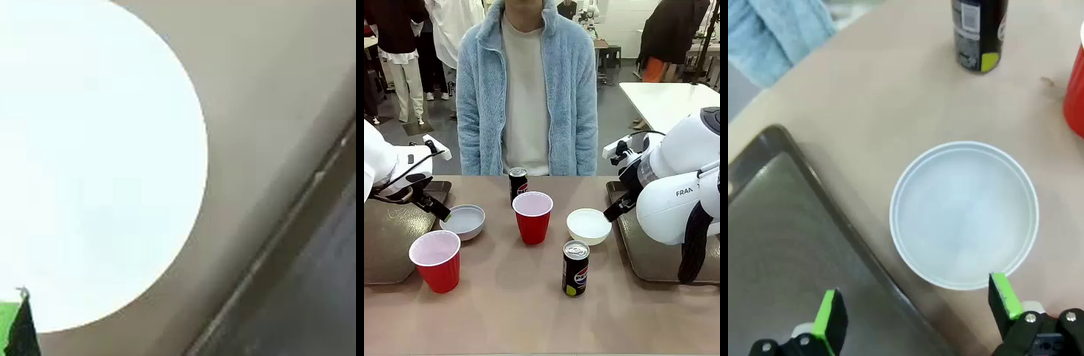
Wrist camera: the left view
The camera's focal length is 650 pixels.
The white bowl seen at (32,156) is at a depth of 19.8 cm.
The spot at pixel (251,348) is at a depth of 24.6 cm.
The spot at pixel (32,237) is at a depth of 19.6 cm.
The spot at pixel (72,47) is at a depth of 20.2 cm.
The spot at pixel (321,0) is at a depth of 26.8 cm.
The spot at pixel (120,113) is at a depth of 20.1 cm.
